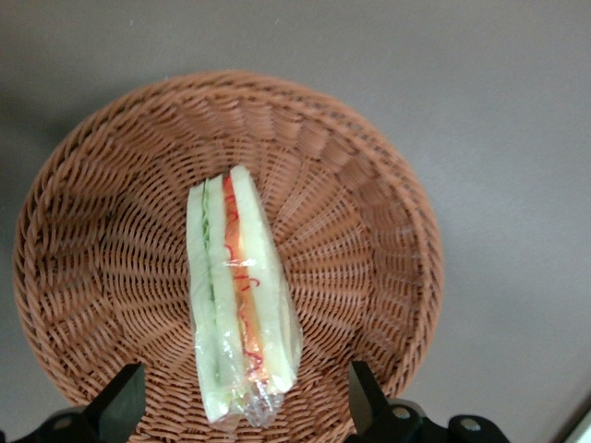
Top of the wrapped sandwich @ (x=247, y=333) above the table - 0.129 metres
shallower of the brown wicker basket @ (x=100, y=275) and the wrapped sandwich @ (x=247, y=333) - the wrapped sandwich
